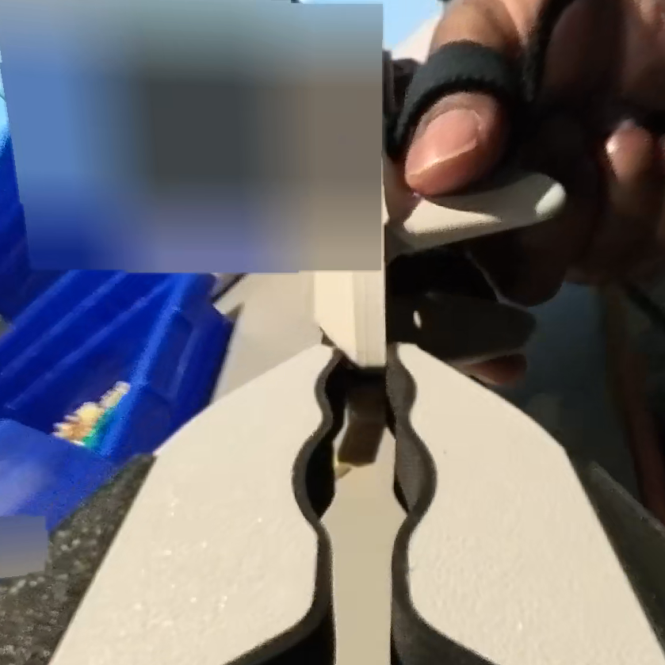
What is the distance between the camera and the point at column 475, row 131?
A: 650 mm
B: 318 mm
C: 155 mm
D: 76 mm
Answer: C
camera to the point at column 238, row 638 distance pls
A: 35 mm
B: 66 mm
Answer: B
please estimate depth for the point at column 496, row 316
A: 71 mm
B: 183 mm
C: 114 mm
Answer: B
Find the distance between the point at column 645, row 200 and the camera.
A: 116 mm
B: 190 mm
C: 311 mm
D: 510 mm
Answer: B
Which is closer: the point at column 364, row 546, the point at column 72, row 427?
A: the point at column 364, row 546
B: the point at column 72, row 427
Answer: A
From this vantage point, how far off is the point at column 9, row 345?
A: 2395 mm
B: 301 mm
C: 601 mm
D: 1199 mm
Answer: C
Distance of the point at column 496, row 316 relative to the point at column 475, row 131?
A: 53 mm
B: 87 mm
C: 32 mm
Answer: A
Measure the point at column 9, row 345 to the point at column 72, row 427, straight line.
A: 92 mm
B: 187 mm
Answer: A
